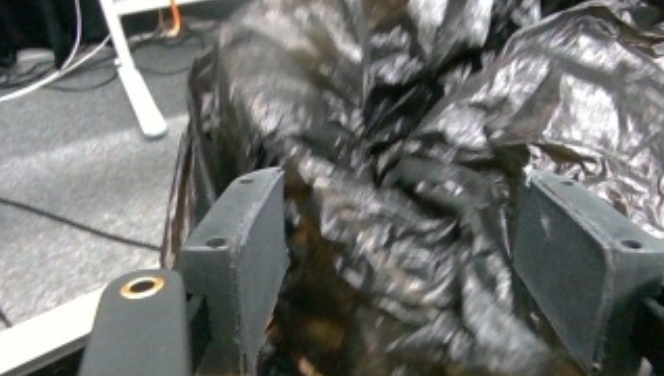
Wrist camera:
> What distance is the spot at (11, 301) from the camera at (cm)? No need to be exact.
Approx. 109 cm.
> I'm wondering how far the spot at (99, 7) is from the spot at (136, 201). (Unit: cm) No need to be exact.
Approx. 83 cm.
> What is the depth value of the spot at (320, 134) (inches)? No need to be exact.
Approx. 5 in.
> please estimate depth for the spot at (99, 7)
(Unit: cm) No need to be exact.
Approx. 166 cm.
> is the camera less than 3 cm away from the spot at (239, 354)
No.
